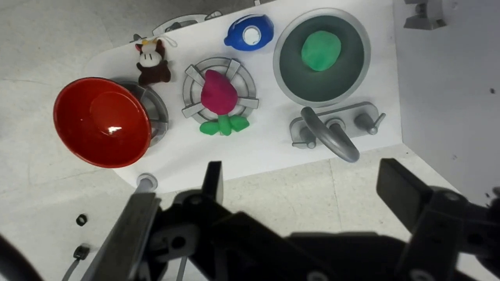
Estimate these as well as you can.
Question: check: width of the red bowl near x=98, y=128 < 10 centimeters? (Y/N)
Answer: N

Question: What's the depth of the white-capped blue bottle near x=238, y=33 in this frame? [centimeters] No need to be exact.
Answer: It's 40 centimeters away.

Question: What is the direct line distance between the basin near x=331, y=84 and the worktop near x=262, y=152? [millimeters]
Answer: Straight line: 182 millimeters.

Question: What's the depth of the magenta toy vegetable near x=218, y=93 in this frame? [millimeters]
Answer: Around 462 millimeters.

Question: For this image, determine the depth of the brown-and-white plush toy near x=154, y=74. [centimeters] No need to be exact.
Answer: Depth: 49 centimeters.

